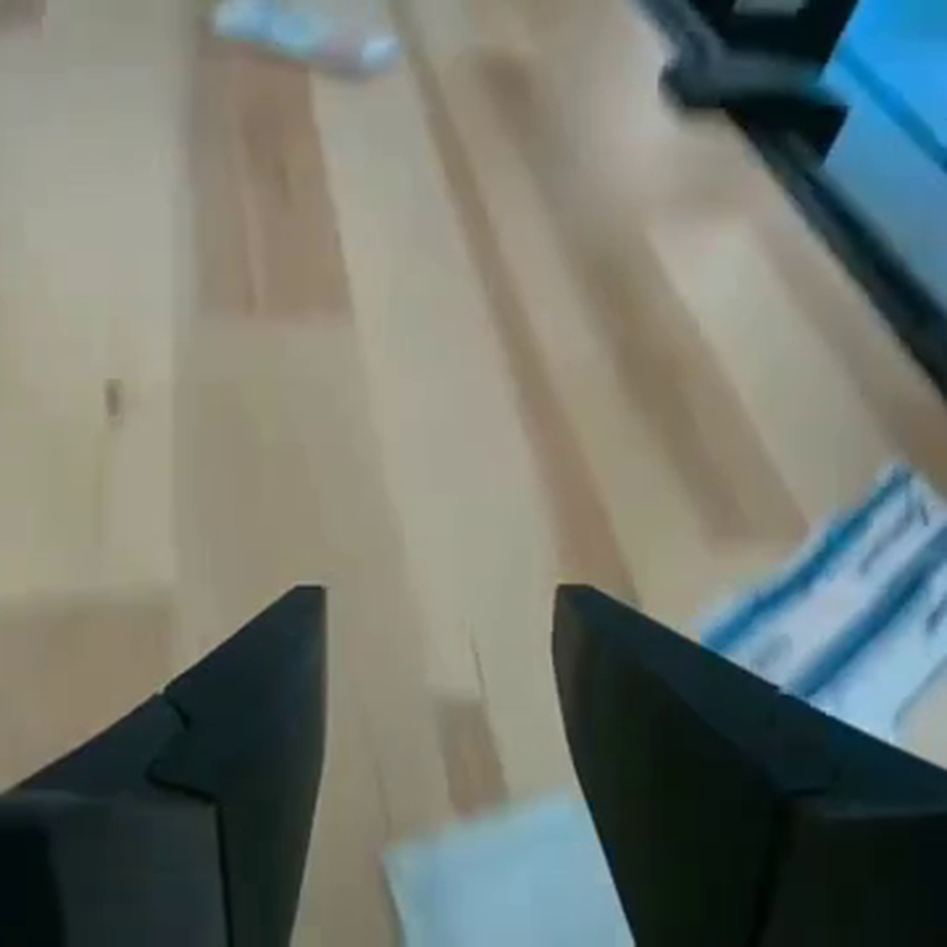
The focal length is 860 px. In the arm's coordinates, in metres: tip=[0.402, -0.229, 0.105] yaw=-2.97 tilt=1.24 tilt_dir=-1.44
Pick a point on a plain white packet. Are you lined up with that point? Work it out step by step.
Plain white packet: at (493, 864)
Going straight down, the gripper lands at: (399, 816)
Gap right in the image ≈ 0.015 m
Gap up in the image ≈ -0.007 m
Image right, in the arm's axes = (cos(yaw), sin(yaw)) = (cos(-2.97), sin(-2.97)) = (-0.985, -0.171)
Image up, in the arm's axes = (-sin(yaw), cos(yaw)) = (0.171, -0.985)
Move = gap right × image right + gap up × image up = 0.015 × (-0.985, -0.171) + (-0.007) × (0.171, -0.985) = (-0.016, 0.004) m
Goal = tip + move = (0.402, -0.229) + (-0.016, 0.004) = (0.386, -0.225) m
Length of the move = √((-0.016)² + 0.004²) = 0.016 m
Lined up (within 0.02 m)? 0.016 < 0.02, so yes
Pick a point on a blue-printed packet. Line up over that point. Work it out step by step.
Blue-printed packet: at (861, 593)
Going straight down, the gripper lands at: (399, 816)
Gap right in the image ≈ 0.095 m
Gap up in the image ≈ 0.047 m
Image right, in the arm's axes = (cos(yaw), sin(yaw)) = (cos(-2.97), sin(-2.97)) = (-0.985, -0.171)
Image up, in the arm's axes = (-sin(yaw), cos(yaw)) = (0.171, -0.985)
Move = gap right × image right + gap up × image up = 0.095 × (-0.985, -0.171) + 0.047 × (0.171, -0.985) = (-0.086, -0.063) m
Goal = tip + move = (0.402, -0.229) + (-0.086, -0.063) = (0.316, -0.292) m
Length of the move = √((-0.086)² + (-0.063)²) = 0.107 m
Lined up already (within 0.02 m)? 0.107 ≥ 0.02, so no
